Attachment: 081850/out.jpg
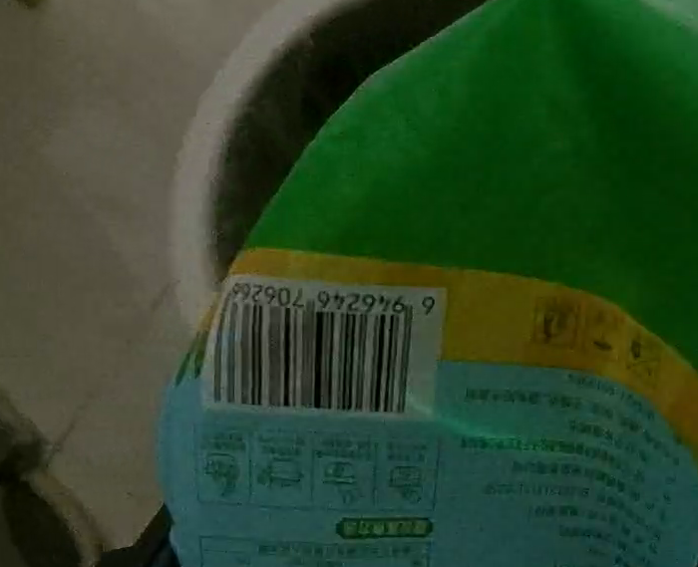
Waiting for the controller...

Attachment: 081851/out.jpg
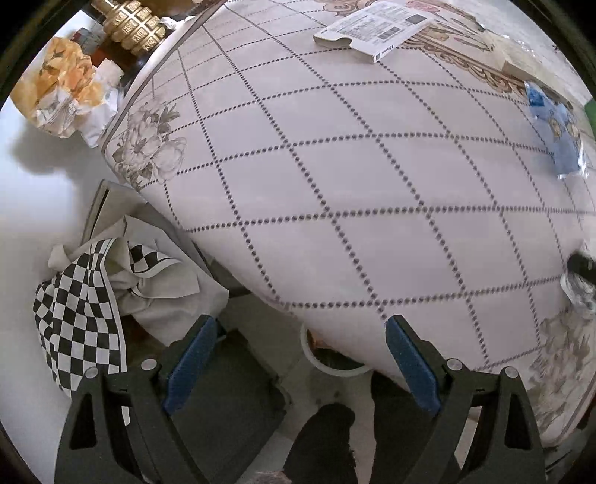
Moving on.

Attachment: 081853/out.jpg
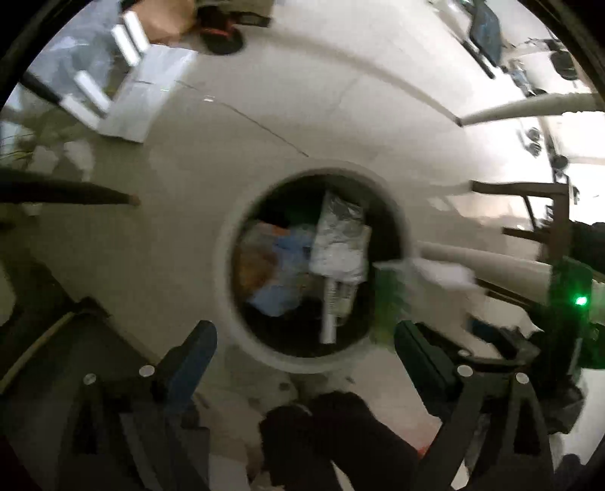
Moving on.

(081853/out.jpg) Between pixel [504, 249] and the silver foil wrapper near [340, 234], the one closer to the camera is the silver foil wrapper near [340, 234].
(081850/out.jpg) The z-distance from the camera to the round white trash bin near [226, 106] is 263 mm.
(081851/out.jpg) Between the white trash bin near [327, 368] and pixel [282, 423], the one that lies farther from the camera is pixel [282, 423].
